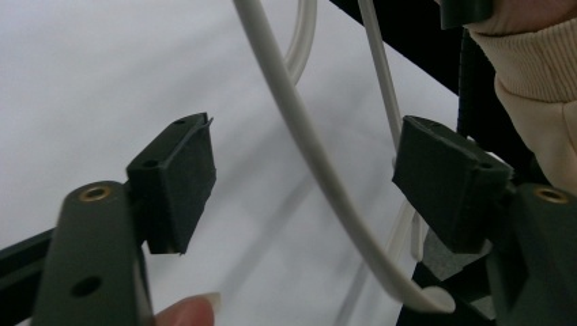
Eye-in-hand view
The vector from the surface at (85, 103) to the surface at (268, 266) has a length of 7.5 inches.
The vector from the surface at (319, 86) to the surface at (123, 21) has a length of 8.4 inches.
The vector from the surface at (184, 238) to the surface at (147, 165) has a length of 1.0 inches.
